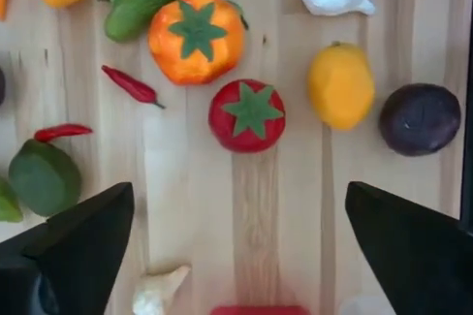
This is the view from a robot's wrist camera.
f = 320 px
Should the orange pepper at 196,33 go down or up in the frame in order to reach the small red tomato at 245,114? Down.
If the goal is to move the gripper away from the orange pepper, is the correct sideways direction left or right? Right.
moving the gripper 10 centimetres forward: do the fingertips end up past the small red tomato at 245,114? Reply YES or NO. NO.
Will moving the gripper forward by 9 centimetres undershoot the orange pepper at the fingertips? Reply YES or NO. YES.
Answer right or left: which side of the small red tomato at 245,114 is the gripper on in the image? Left.
